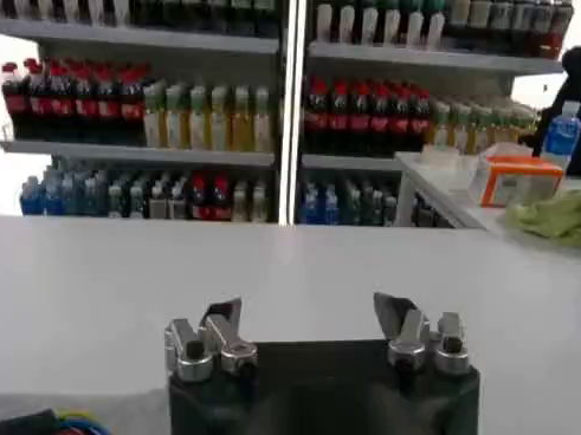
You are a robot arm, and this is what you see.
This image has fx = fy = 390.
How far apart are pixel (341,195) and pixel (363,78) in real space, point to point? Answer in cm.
Roughly 48.0 centimetres.

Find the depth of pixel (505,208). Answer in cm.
I'd say 78.5 centimetres.

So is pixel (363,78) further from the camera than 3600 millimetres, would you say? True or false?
false

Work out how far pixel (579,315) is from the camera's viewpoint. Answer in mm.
That's 444 millimetres.

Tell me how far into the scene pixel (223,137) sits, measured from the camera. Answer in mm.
About 1326 millimetres.

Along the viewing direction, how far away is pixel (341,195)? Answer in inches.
Pixel (341,195) sits about 58.6 inches away.

